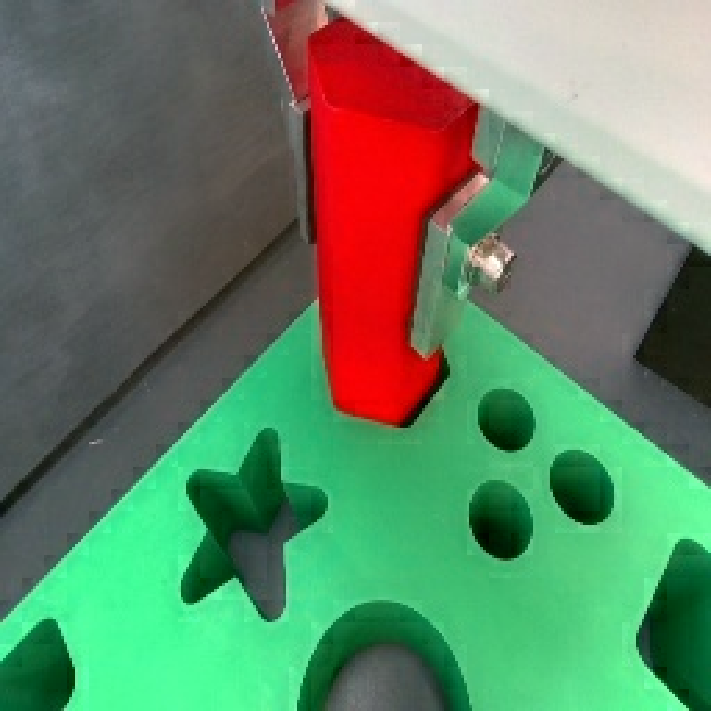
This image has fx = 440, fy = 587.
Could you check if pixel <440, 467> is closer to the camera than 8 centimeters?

nope

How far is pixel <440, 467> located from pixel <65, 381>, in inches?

8.2 inches

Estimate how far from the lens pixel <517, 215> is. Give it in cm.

29.8 centimeters

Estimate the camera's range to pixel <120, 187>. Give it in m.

0.252 meters

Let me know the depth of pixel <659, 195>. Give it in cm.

6.3 centimeters

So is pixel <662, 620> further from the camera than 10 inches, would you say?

nope

